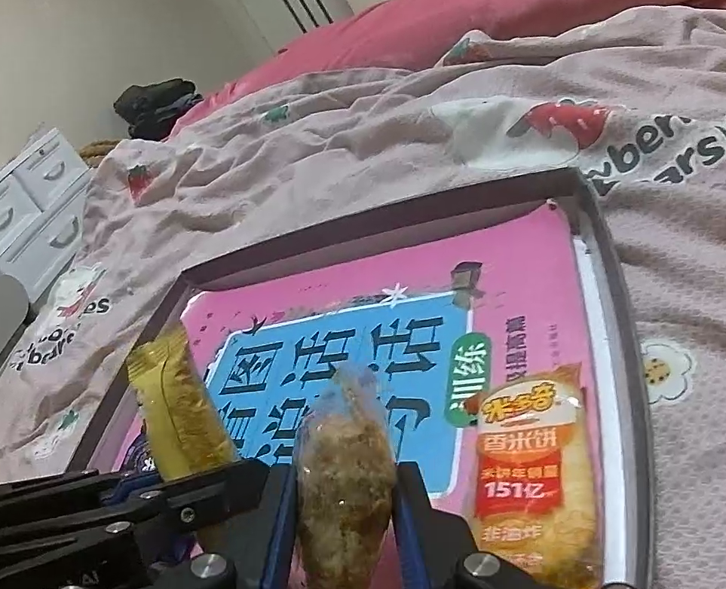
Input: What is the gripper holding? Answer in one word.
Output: Snack
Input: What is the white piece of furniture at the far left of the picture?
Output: It is a white set of drawers.
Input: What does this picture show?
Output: A black gripper is holding a wrapped snack above a shallow box on a bed, with a pink and blue book and other packaged snacks in the box.
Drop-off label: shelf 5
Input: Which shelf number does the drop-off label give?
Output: The label gives shelf 5.
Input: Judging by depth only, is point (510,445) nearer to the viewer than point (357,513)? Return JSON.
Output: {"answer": false}
